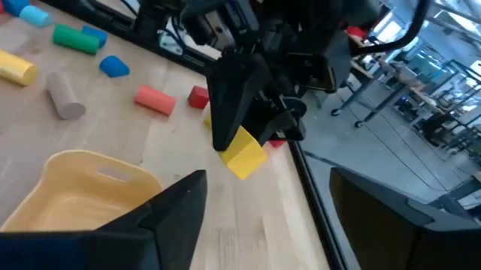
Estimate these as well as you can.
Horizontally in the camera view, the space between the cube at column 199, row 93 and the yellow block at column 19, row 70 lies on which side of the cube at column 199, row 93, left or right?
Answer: left
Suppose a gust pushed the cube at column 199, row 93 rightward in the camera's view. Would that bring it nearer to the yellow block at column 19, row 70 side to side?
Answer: no
